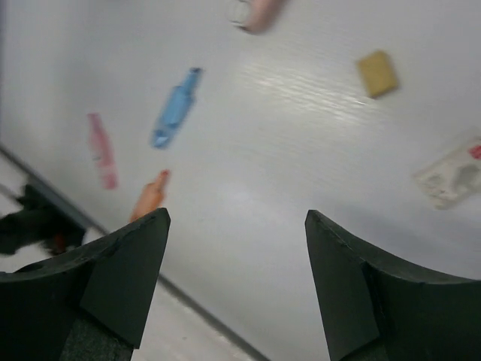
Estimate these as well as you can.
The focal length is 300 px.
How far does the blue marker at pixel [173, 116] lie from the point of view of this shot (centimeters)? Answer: Somewhere near 35.4 cm.
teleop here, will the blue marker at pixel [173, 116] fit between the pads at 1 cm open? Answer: No.
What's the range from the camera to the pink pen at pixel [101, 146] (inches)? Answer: That's 17.1 in.
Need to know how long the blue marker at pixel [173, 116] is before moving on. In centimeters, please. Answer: About 11.0 cm, I think.
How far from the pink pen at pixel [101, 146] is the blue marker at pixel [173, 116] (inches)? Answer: I get 6.1 in.
